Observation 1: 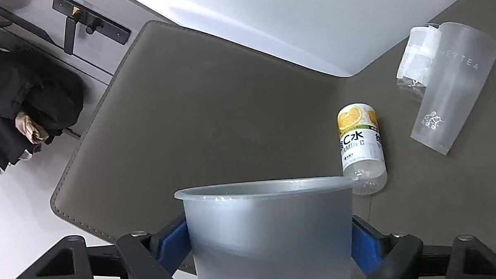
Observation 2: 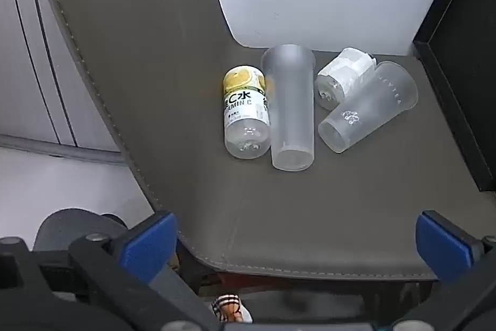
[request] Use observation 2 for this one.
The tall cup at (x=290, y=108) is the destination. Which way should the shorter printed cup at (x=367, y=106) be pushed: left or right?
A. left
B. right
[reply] A. left
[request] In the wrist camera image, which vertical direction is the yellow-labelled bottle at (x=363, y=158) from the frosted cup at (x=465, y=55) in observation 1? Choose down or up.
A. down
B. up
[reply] A. down
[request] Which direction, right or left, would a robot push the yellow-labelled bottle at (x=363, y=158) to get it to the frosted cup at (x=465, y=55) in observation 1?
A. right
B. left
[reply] A. right
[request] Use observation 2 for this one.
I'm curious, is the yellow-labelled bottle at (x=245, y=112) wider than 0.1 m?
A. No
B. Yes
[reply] A. No
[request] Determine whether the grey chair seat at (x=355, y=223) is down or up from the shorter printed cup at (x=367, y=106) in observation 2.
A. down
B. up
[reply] A. down
